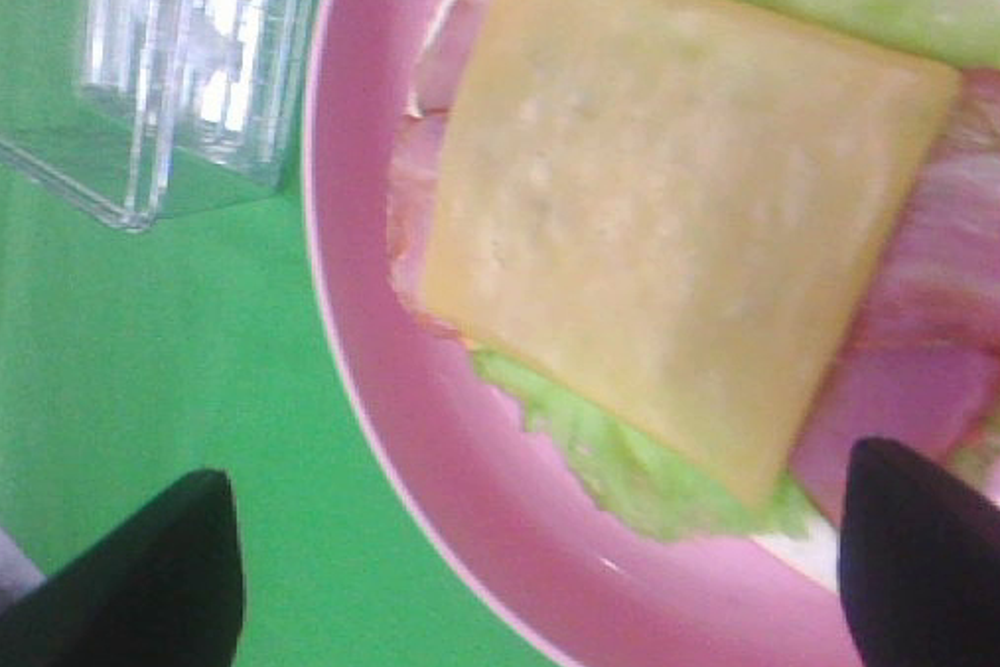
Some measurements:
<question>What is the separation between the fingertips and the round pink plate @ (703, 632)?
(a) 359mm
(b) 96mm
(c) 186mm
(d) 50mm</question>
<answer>(b) 96mm</answer>
